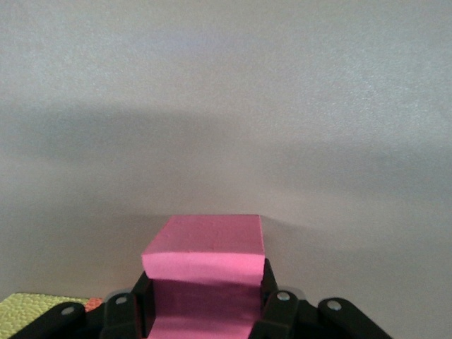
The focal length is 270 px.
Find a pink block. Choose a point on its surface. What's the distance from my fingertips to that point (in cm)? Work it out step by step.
Where the fingertips would meet: at (209, 270), depth ~ 16.4 cm
Pink block: at (203, 261), depth ~ 12.4 cm
Forward = object depth - fingertip depth = 12.4 - 16.4 = -4.0 cm
Right of the fingertips ~ 0.0 cm
Down from the fingertips ~ -1.8 cm
Total distance = sqrt(forward**2 + right**2 + down**2) = sqrt((-4.0)**2 + 0.0**2 + (-1.8)**2) = 4.4 cm
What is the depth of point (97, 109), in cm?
17.2
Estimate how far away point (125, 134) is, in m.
0.175
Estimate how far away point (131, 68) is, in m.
0.166
